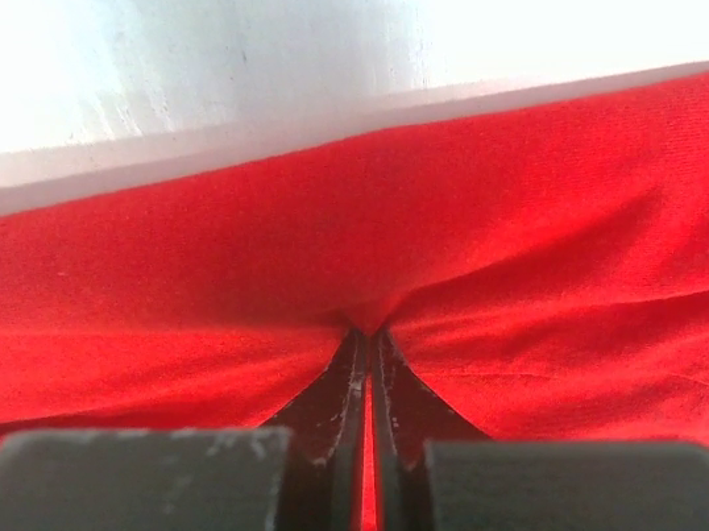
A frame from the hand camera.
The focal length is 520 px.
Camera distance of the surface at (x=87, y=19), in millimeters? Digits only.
92
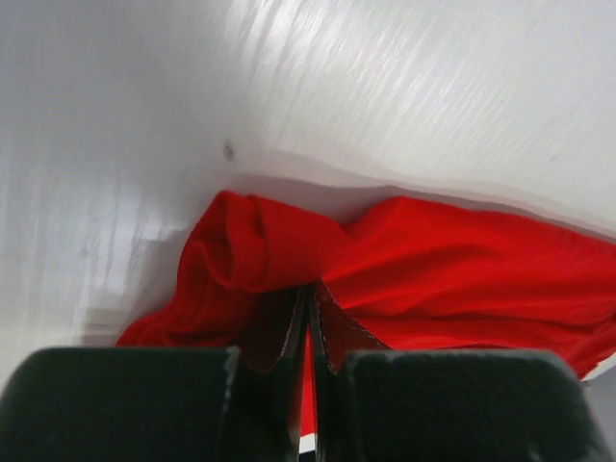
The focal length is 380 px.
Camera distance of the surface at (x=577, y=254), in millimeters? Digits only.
208
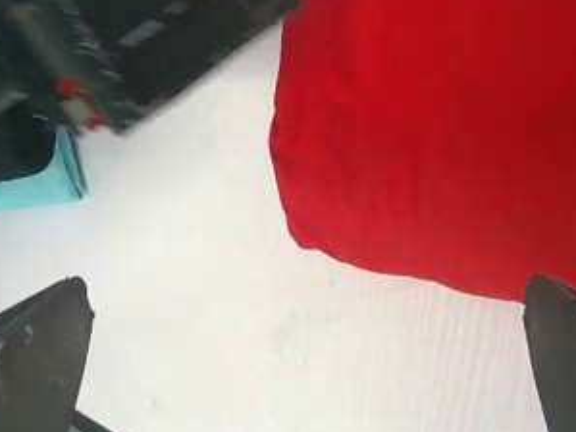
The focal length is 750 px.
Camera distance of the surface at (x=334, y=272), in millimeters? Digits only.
380
